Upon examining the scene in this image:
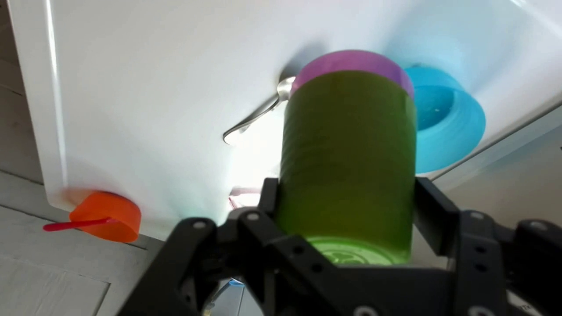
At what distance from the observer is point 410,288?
0.087 metres

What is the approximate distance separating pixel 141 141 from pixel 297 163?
365mm

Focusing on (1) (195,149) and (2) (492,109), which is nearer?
(2) (492,109)

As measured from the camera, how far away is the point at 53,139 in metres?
0.469

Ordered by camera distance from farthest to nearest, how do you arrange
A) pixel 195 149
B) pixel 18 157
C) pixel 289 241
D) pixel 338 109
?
pixel 18 157 → pixel 195 149 → pixel 338 109 → pixel 289 241

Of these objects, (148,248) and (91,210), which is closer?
(91,210)

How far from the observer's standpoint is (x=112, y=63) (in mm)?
347

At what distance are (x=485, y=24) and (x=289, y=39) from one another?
0.537 feet

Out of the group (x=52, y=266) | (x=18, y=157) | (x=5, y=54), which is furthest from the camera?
(x=5, y=54)

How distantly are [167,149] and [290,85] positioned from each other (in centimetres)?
22.1

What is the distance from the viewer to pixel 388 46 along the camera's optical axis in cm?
29.2

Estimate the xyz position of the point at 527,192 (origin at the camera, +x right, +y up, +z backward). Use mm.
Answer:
(248, -34, -328)

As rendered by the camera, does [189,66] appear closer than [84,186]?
Yes

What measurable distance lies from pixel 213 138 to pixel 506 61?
32.7cm

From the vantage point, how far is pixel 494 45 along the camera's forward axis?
279mm

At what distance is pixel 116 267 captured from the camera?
32.95 inches

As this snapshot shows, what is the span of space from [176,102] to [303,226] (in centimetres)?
30.0

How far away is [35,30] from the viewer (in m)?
0.325

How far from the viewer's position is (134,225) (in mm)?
584

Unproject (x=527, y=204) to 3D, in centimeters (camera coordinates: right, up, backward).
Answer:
(24.8, -4.6, -32.8)

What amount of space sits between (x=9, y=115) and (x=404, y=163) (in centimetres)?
117.6

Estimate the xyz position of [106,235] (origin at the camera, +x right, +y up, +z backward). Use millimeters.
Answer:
(-339, -146, -618)

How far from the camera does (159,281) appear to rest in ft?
0.285
